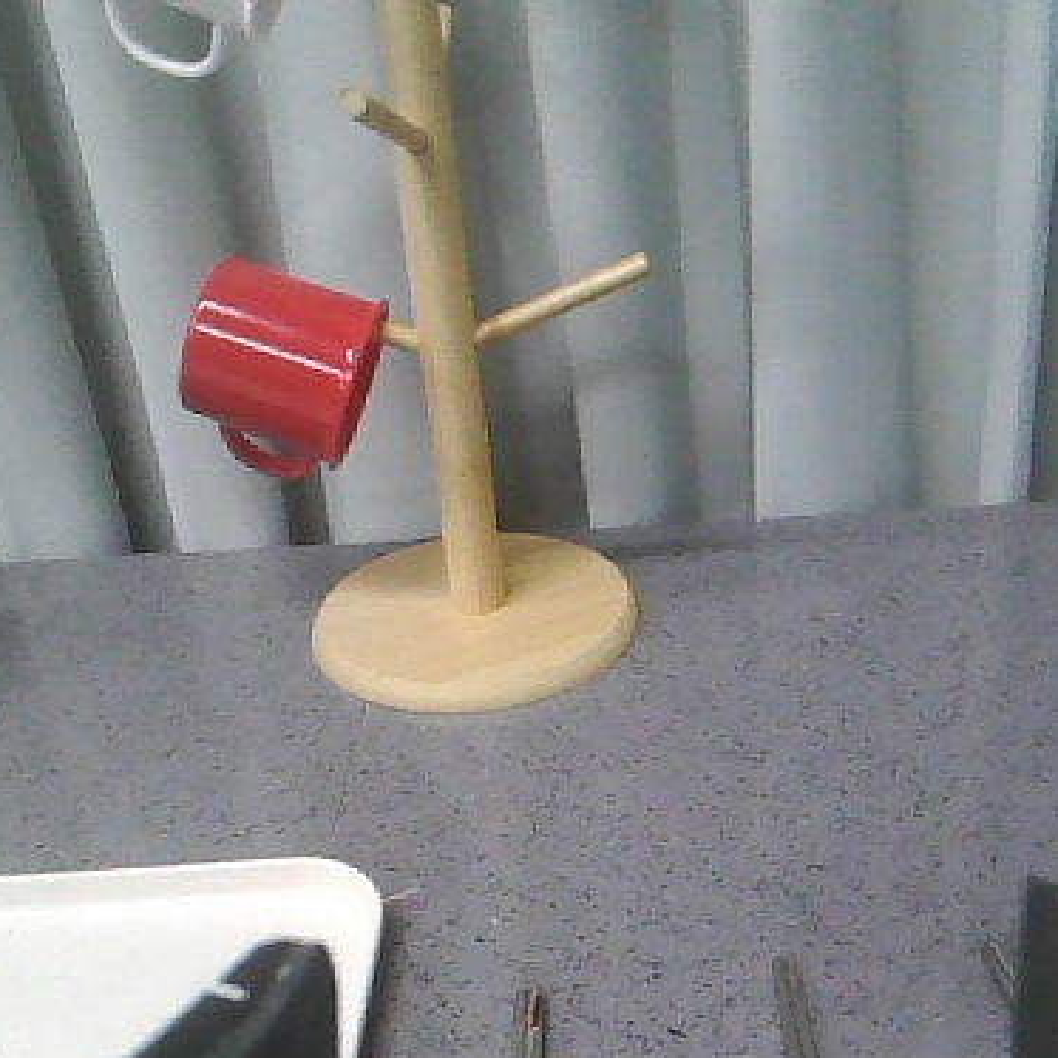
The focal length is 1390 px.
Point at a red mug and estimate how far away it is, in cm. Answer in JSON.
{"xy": [279, 353], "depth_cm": 54.6}
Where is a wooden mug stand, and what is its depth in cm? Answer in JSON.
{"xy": [475, 622], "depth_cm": 63.0}
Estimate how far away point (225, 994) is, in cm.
10.0
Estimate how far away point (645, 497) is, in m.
0.731
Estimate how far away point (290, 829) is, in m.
0.525
